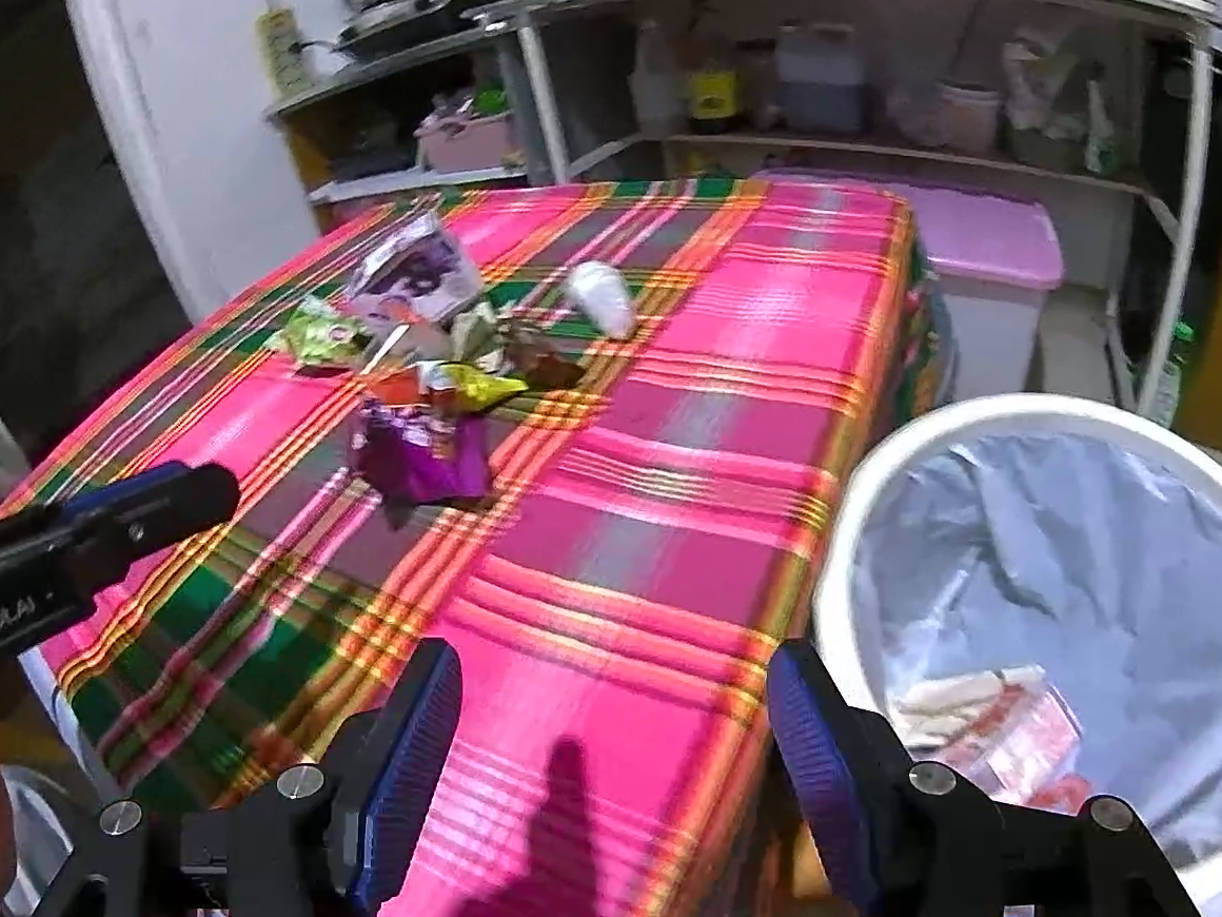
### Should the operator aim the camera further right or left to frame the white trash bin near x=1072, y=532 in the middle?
right

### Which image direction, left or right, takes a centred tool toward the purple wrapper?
left

